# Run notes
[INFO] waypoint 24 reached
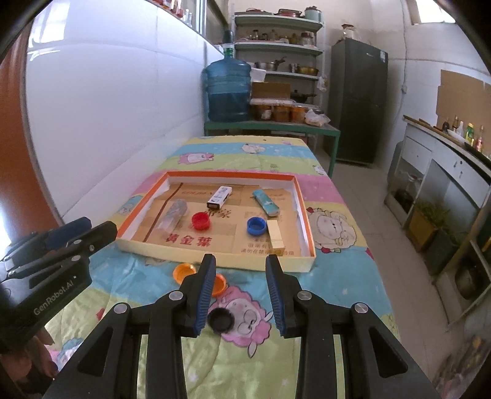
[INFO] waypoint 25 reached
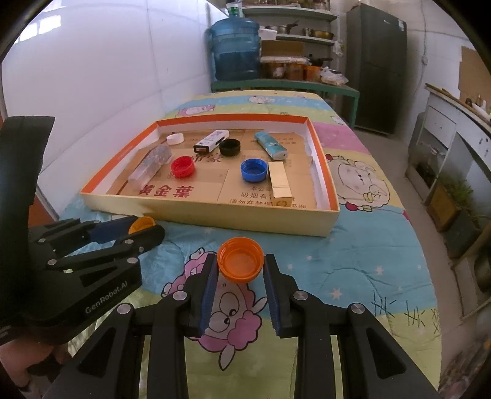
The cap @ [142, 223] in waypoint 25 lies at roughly 6.7 inches from the camera.
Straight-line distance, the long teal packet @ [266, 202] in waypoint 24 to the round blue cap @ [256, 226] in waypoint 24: 2.4 inches.
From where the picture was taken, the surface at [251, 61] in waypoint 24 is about 69.4 inches away.
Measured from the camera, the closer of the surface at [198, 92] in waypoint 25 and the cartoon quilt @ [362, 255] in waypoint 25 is the cartoon quilt @ [362, 255] in waypoint 25.
